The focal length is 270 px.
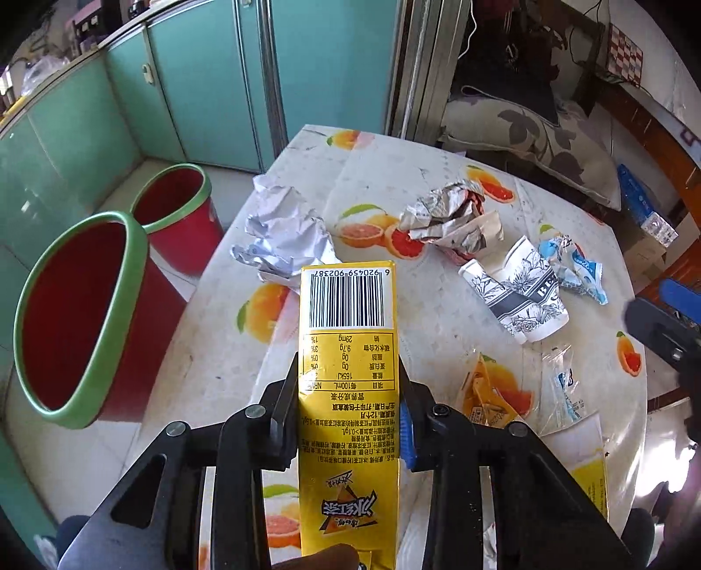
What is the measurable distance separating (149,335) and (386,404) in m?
0.22

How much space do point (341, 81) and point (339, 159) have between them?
417 millimetres

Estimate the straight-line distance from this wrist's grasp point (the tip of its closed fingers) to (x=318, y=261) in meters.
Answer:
0.08

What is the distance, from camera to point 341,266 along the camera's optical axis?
0.10 meters

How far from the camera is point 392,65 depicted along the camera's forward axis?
0.44 metres

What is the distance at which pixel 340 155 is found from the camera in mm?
299

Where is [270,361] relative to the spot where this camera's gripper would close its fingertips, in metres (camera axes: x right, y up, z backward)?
(-0.054, -0.018, -0.055)

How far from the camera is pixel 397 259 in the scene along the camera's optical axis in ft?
0.75

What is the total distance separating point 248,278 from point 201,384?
0.313 ft

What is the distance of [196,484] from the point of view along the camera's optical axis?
5.3cm

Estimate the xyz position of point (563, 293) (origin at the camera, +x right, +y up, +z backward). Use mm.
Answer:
(236, -6, -221)

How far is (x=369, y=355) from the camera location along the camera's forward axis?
0.302ft

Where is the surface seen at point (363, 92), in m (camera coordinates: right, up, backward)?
(0.044, 0.474, -0.527)

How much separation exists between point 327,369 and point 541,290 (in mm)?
197

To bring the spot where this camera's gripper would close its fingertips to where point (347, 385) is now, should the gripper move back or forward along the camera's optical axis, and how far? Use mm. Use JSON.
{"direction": "back", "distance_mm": 42}

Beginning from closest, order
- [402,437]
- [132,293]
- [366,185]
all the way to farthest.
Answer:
[402,437] < [132,293] < [366,185]

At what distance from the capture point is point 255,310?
0.20 metres

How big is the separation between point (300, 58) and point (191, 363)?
27.45 inches

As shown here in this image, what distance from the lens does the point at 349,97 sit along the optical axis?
21.64 inches

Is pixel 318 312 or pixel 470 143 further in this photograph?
pixel 470 143

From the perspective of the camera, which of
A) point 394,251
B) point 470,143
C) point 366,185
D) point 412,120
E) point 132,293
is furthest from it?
point 470,143

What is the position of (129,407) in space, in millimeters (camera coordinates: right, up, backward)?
(-206, -113, -175)

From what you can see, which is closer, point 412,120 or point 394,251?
point 394,251

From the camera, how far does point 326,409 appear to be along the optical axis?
0.09 metres

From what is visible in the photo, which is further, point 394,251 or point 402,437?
point 394,251

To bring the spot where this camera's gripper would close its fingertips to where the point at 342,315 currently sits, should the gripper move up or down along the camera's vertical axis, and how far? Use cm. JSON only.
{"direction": "up", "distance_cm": 2.5}

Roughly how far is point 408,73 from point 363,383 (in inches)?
15.53
